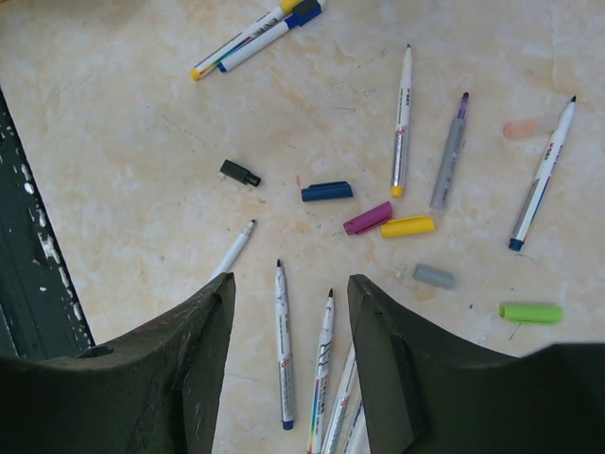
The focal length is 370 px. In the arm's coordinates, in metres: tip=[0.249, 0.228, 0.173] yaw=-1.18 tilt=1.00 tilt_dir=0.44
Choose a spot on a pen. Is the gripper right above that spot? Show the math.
Pen: pixel (527, 213)
Going straight down, the gripper lands at: (311, 277)
Offset right in the picture ≈ 0.170 m
Offset up in the picture ≈ 0.050 m
Picture right, in the arm's axes = (cos(yaw), sin(yaw)) = (cos(-1.18), sin(-1.18)) = (0.381, -0.925)
Picture up, in the arm's axes = (-sin(yaw), cos(yaw)) = (0.925, 0.381)
Move = offset right × picture right + offset up × picture up = 0.170 × (0.381, -0.925) + 0.050 × (0.925, 0.381) = (0.111, -0.138) m
New position = tip + move = (0.249, 0.228) + (0.111, -0.138) = (0.360, 0.090) m
Length of the move = √(0.111² + (-0.138)²) = 0.177 m
Lined up (within 0.02 m)? 0.177 ≥ 0.02, so no
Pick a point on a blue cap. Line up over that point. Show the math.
Blue cap: pixel (338, 189)
Going straight down, the gripper lands at: (311, 277)
Offset right in the picture ≈ 0.023 m
Offset up in the picture ≈ 0.072 m
Picture right, in the arm's axes = (cos(yaw), sin(yaw)) = (cos(-1.18), sin(-1.18)) = (0.381, -0.925)
Picture up, in the arm's axes = (-sin(yaw), cos(yaw)) = (0.925, 0.381)
Move = offset right × picture right + offset up × picture up = 0.023 × (0.381, -0.925) + 0.072 × (0.925, 0.381) = (0.075, 0.006) m
New position = tip + move = (0.249, 0.228) + (0.075, 0.006) = (0.324, 0.234) m
Length of the move = √(0.075² + 0.006²) = 0.075 m
Already lined up (within 0.02 m)? 0.075 ≥ 0.02, so no
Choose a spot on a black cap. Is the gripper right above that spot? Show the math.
Black cap: pixel (230, 169)
Going straight down, the gripper lands at: (311, 277)
Offset right in the picture ≈ -0.068 m
Offset up in the picture ≈ 0.090 m
Picture right, in the arm's axes = (cos(yaw), sin(yaw)) = (cos(-1.18), sin(-1.18)) = (0.381, -0.925)
Picture up, in the arm's axes = (-sin(yaw), cos(yaw)) = (0.925, 0.381)
Move = offset right × picture right + offset up × picture up = -0.068 × (0.381, -0.925) + 0.090 × (0.925, 0.381) = (0.057, 0.097) m
New position = tip + move = (0.249, 0.228) + (0.057, 0.097) = (0.306, 0.325) m
Length of the move = √(0.057² + 0.097²) = 0.113 m
Lined up (within 0.02 m)? 0.113 ≥ 0.02, so no
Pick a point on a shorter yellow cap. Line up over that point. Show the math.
Shorter yellow cap: pixel (419, 224)
Going straight down, the gripper lands at: (311, 277)
Offset right in the picture ≈ 0.086 m
Offset up in the picture ≈ 0.041 m
Picture right, in the arm's axes = (cos(yaw), sin(yaw)) = (cos(-1.18), sin(-1.18)) = (0.381, -0.925)
Picture up, in the arm's axes = (-sin(yaw), cos(yaw)) = (0.925, 0.381)
Move = offset right × picture right + offset up × picture up = 0.086 × (0.381, -0.925) + 0.041 × (0.925, 0.381) = (0.071, -0.064) m
New position = tip + move = (0.249, 0.228) + (0.071, -0.064) = (0.320, 0.164) m
Length of the move = √(0.071² + (-0.064)²) = 0.096 m
Already lined up (within 0.02 m)? 0.096 ≥ 0.02, so no
